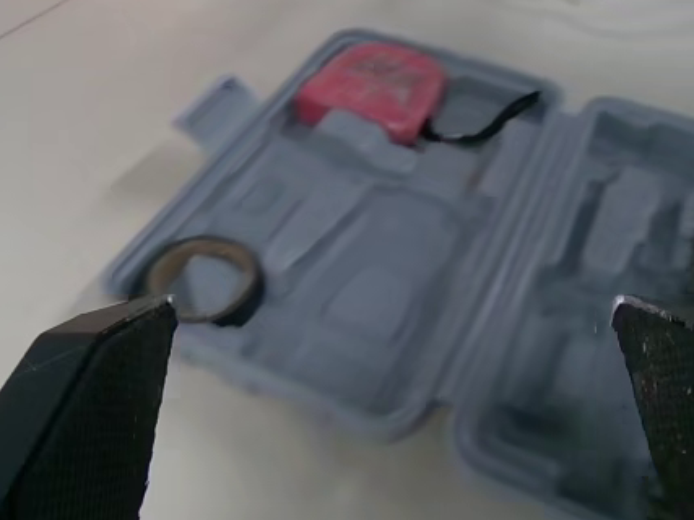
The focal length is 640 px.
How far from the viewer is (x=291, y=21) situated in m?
0.37

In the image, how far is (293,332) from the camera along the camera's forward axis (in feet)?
0.73

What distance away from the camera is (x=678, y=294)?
0.24 meters

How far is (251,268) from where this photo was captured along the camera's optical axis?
23.5cm

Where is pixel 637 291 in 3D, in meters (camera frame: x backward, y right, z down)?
(-0.238, 0.109, 0.012)

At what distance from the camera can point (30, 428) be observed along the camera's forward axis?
61mm

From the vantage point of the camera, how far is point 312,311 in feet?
0.76

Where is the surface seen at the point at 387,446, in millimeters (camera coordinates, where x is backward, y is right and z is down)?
(-200, 13, 59)

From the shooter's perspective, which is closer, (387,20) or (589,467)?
(589,467)

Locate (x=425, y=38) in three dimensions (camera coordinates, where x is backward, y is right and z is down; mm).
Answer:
(-362, 44, -127)

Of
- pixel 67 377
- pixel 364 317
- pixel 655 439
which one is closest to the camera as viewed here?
pixel 67 377

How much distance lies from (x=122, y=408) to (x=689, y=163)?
280 mm

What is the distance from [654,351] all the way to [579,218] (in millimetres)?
173

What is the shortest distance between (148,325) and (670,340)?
0.238 feet

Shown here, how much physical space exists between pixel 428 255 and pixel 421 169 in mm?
50

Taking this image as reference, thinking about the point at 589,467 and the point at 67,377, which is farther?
the point at 589,467

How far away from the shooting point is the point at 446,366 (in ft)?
0.67

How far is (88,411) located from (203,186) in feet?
0.65

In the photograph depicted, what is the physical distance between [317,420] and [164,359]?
0.12 metres

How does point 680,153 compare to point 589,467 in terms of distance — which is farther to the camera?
point 680,153

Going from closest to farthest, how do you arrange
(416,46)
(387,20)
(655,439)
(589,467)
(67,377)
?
(67,377)
(655,439)
(589,467)
(416,46)
(387,20)

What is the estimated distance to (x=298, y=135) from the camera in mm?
295

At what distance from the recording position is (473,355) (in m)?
0.21
